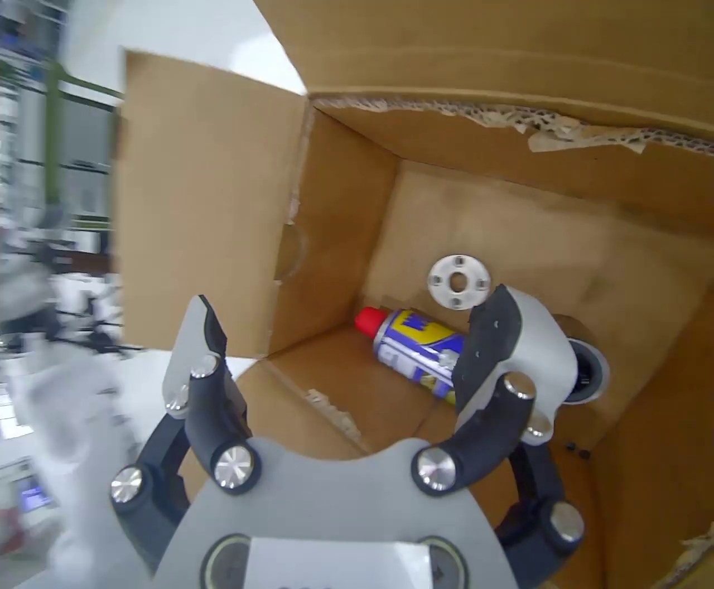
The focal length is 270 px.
Is pixel (553, 478) nearer than 5 cm to the camera or not? Answer yes or no. Answer: no
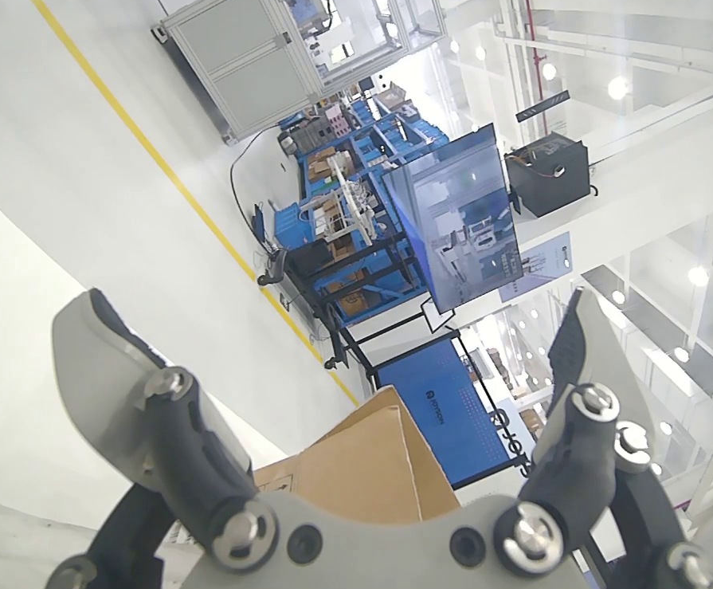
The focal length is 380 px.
Is pixel (609, 249) nearer than 410 cm to the camera or not? Answer yes or no. Answer: yes
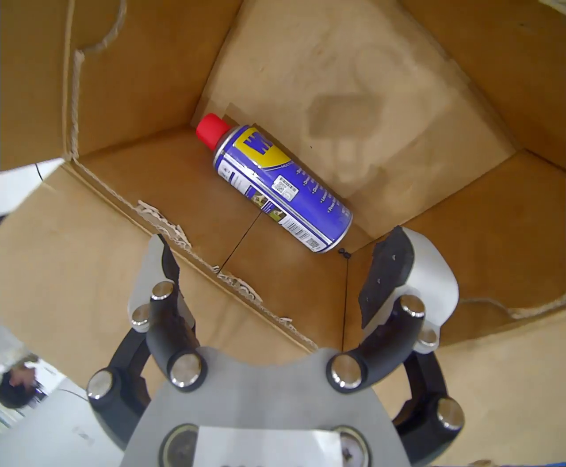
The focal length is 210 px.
Is pixel (152, 200) nearer than 40 cm to the camera or not? Answer yes or no. Answer: yes
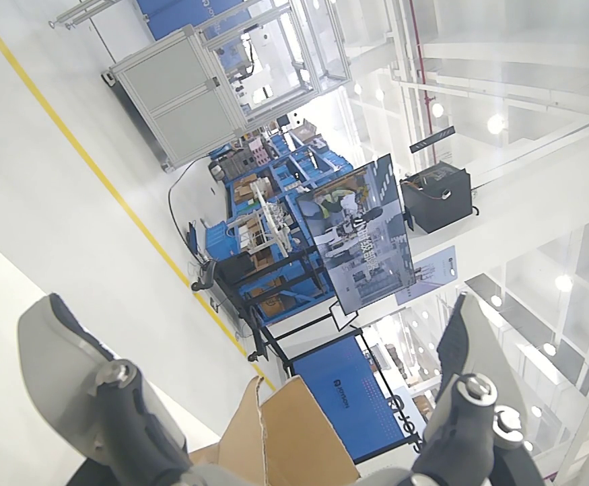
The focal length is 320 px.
Is pixel (57, 310) nearer than 6 cm to the camera or not? Answer yes or no. Answer: no
